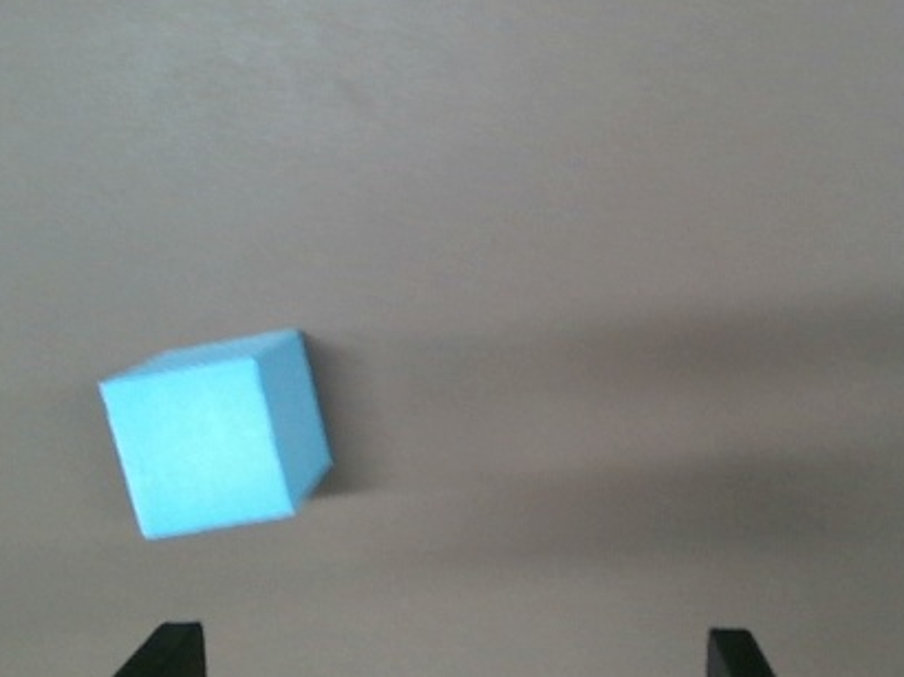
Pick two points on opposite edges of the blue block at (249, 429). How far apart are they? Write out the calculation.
True span ≈ 8.1 cm
Edge pixels: (119, 462), (320, 412)
Apparent span = √((320 - 119)² + (462 - 412)²) = 207 px
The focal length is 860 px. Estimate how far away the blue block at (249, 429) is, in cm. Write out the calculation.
Depth = focal length × true span / apparent span = 860 × 8.1 / 207 = 33.7 cm
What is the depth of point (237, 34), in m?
0.343
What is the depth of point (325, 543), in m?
0.383
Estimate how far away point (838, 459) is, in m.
0.368
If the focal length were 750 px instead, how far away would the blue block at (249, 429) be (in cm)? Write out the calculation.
Depth = focal length × true span / apparent span = 750 × 8.1 / 207 = 29.3 cm
